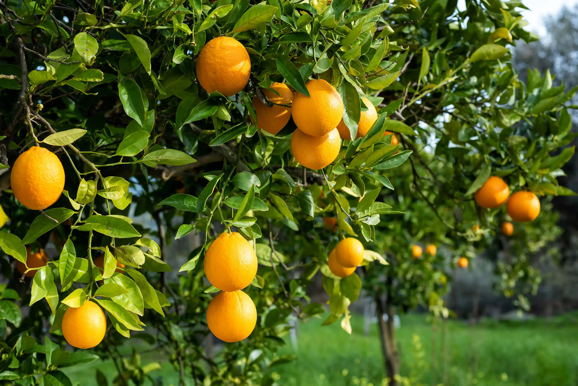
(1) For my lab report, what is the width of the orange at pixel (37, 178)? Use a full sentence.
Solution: To fit around the orange at pixel (37, 178), the fingers should spread 2.8 inches.
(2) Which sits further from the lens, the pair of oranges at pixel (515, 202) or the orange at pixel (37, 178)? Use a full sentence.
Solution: Comparing the orange at pixel (37, 178) with the pair of oranges at pixel (515, 202), the object at greater depth is the pair of oranges.
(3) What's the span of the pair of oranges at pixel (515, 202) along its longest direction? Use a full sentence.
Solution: The longest measurement of the pair of oranges at pixel (515, 202) is around 5.8 inches.
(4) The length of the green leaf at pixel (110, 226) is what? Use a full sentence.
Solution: In the real world, the longest dimension of the green leaf at pixel (110, 226) is about 3.0 inches.
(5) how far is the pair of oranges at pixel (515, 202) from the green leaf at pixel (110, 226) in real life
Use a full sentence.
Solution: In the real scene, the green leaf at pixel (110, 226) and the pair of oranges at pixel (515, 202) are separated by 38.4 inches, point to point.
